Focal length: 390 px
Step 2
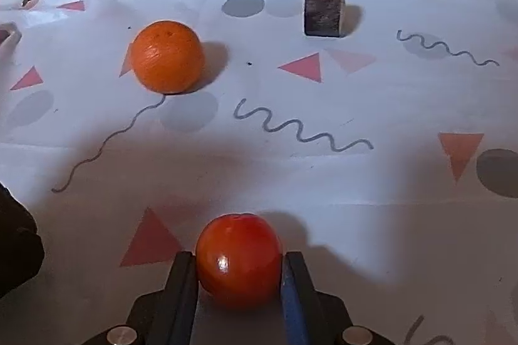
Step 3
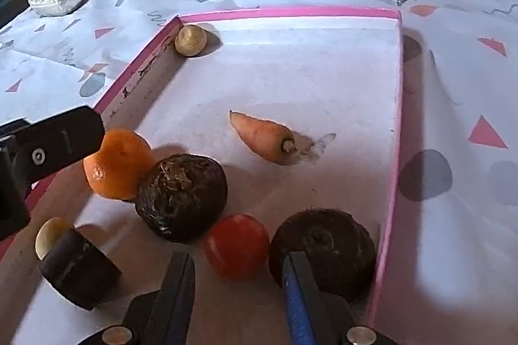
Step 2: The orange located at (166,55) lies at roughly 187 millimetres from the camera.
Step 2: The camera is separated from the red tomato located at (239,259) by 112 millimetres.
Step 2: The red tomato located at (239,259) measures 26 millimetres across.
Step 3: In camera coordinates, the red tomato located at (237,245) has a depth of 159 millimetres.
